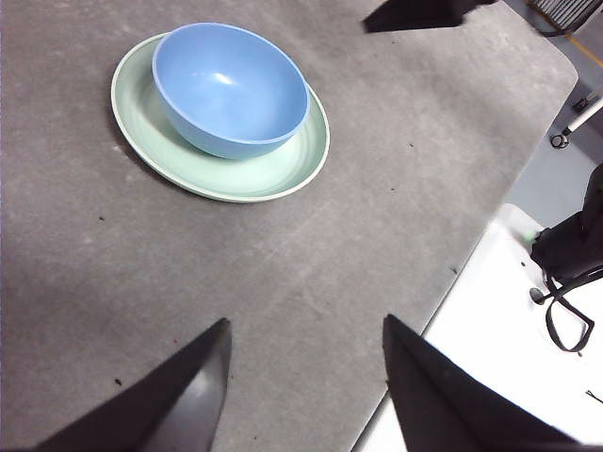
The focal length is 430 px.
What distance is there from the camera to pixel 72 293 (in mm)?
293

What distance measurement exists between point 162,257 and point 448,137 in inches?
15.33

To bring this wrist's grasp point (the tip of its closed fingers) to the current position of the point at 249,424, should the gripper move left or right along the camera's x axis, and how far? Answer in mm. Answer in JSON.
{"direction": "left", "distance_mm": 42}

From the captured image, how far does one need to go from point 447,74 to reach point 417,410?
0.613m

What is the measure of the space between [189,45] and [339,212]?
206 millimetres

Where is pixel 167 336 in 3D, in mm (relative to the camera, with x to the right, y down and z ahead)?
(-100, 78, 304)

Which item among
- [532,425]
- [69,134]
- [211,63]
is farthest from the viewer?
[211,63]

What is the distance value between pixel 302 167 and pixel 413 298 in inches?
6.45

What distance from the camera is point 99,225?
32.3cm

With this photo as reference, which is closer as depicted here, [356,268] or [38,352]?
[38,352]

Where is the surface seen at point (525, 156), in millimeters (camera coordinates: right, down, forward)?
(299, -97, 594)

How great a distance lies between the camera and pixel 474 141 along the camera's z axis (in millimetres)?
566

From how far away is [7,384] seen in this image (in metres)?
0.256

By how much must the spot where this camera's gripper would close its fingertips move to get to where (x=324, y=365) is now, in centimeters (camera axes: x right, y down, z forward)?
(1.2, 8.1, 21.5)

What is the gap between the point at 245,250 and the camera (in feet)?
1.185

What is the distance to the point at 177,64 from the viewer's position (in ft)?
1.265

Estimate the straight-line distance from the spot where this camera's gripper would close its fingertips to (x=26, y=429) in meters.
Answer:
0.227

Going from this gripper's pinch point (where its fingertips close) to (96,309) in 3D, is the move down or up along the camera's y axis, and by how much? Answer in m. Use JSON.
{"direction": "down", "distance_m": 0.027}

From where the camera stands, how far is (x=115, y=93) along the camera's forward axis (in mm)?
354

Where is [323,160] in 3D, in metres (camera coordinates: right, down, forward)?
(0.015, -0.064, 0.412)

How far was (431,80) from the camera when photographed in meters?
0.598

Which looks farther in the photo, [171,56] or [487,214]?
[487,214]

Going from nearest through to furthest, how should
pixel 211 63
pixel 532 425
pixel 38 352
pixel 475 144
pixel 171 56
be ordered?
pixel 532 425 < pixel 38 352 < pixel 171 56 < pixel 211 63 < pixel 475 144

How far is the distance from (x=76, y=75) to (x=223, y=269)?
22.0 centimetres

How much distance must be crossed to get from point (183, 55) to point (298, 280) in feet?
0.745

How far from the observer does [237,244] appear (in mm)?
361

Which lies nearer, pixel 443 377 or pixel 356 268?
pixel 443 377
